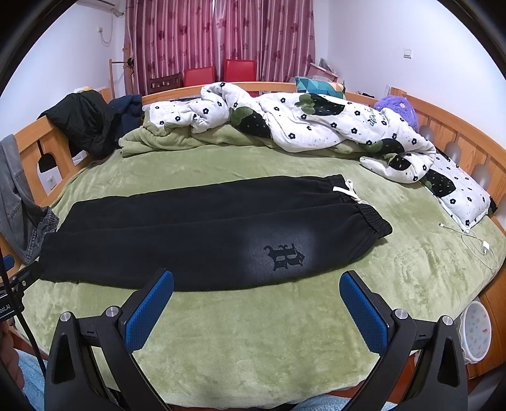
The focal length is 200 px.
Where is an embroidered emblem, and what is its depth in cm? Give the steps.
Position in the image: (283, 257)
Endpoints: (282, 244), (286, 269)
Size in the image = √((286 − 282)² + (269 − 244)²) = 25 px
True size ≈ 4.7 cm
Depth = focal length × true size / size in the image = 200 × 4.7 / 25 = 37.6 cm
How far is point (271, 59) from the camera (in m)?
1.787
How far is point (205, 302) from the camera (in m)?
0.296
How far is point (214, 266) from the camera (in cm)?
31.7
